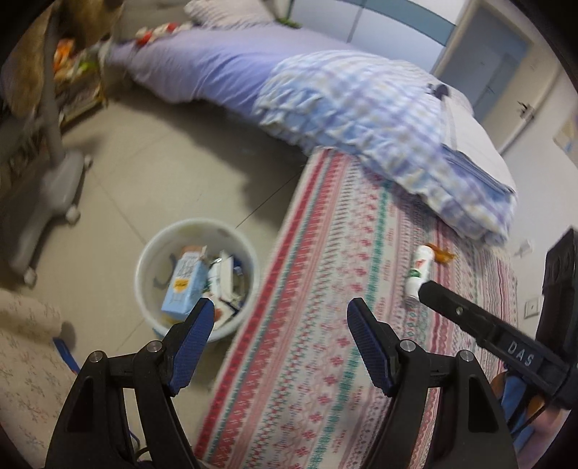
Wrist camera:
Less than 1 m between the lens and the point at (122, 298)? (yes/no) yes
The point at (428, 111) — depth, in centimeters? The camera is 36.4 cm from the point at (428, 111).
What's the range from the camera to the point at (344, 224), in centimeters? Roughly 38.0 cm.
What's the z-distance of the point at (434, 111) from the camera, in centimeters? Somewhere near 37.2 cm.
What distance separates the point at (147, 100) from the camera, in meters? Somewhere near 0.965 m.
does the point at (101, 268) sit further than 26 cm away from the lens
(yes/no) yes
